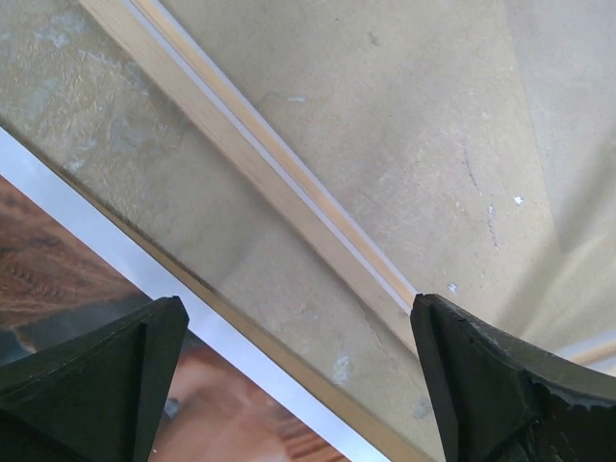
The spot at (330, 375) is at a depth of 25 cm.
Depth-wise, of the spot at (41, 198) and the spot at (299, 410), the nearer is the spot at (41, 198).
Seen from the camera, the spot at (557, 375) lies at a depth of 7 cm.
The distance between the lens and the spot at (362, 92) is 23 cm.
Of the spot at (94, 371) and the spot at (536, 223), the shallower in depth is the spot at (94, 371).
The estimated distance from the spot at (94, 371) to the spot at (536, 223) is 27 cm.
